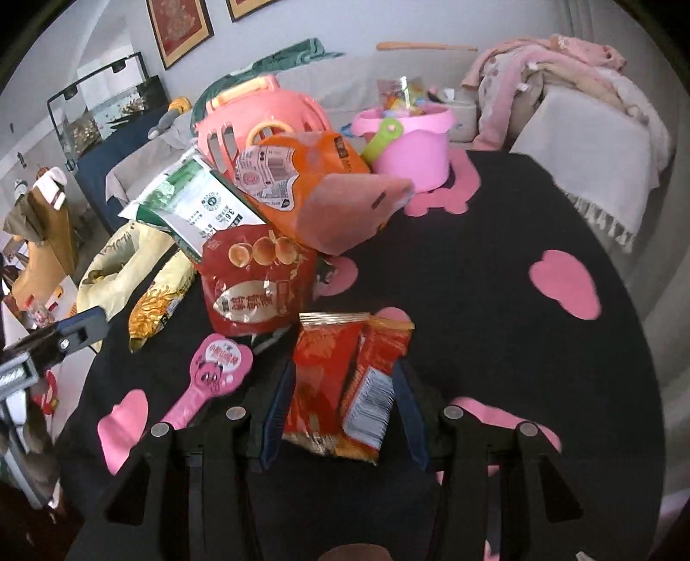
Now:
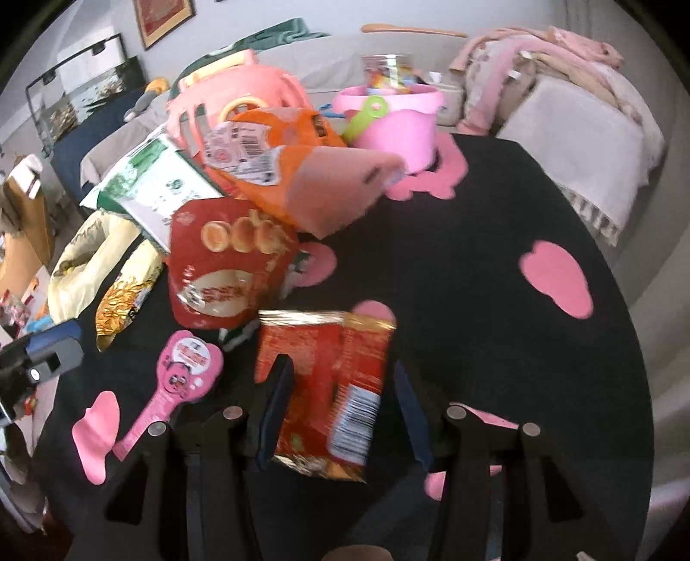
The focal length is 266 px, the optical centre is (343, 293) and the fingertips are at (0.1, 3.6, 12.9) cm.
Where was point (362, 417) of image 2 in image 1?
[379, 404]
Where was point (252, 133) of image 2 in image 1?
[277, 156]
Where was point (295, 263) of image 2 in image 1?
[321, 275]
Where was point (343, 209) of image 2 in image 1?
[352, 232]
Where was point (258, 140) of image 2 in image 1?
[284, 162]
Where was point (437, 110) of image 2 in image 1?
[450, 128]
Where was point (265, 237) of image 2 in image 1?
[284, 251]
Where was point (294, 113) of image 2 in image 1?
[315, 136]
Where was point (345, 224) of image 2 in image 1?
[355, 244]
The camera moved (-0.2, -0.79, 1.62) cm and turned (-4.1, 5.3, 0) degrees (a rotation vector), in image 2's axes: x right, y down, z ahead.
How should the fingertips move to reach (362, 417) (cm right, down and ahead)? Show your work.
Match in image 1: (379, 404)
Lens distortion: small
With the camera's turn undone = (379, 404) rotated by (4.1, -5.3, 0) degrees = (354, 381)
Parallax in y = 381 − 417 = -36 px
Pixels from centre = 381 − 293 = 88 px
Depth = (focal length × move down − pixels from centre × move ahead) / parallax = (266 × (-0.79) − 88 × 1.62) / (-36) = (-210.14 − 142.56) / (-36) = -352.7 / (-36) = 9.8 cm
Right of the camera ≈ 0.8 cm
Down from the camera ≈ 5.0 cm
Offset = (right, down, depth) − fingertips = (0.8, 5.0, 9.8) − (0.1, 3.6, 12.9) = (0.7, 1.4, -3.1) cm
Would the fingertips close on that exact spot? maybe
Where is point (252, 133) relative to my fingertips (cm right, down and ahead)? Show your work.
Match in image 1: (277, 156)
Lens distortion: too large to triangulate
Estimated depth ≈ 17.6 cm
Right of the camera ≈ -7.3 cm
Down from the camera ≈ -12.8 cm
Offset = (right, down, depth) − fingertips = (-7.3, -12.8, 17.6) − (0.1, 3.6, 12.9) = (-7.4, -16.4, 4.7) cm
Would the fingertips close on that exact spot? no
